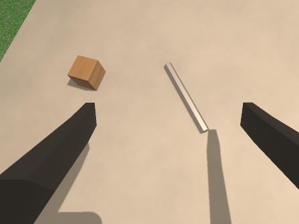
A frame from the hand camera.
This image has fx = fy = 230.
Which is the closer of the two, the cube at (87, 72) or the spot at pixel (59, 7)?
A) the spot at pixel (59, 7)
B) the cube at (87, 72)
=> B) the cube at (87, 72)
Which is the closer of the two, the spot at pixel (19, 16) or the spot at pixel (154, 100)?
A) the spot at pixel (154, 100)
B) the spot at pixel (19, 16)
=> A) the spot at pixel (154, 100)
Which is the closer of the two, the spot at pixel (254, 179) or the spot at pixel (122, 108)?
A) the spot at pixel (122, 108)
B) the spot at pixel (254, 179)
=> B) the spot at pixel (254, 179)
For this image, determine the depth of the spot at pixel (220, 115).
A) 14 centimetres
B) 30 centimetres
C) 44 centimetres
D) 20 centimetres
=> D) 20 centimetres
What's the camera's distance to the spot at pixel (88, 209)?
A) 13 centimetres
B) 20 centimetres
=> B) 20 centimetres
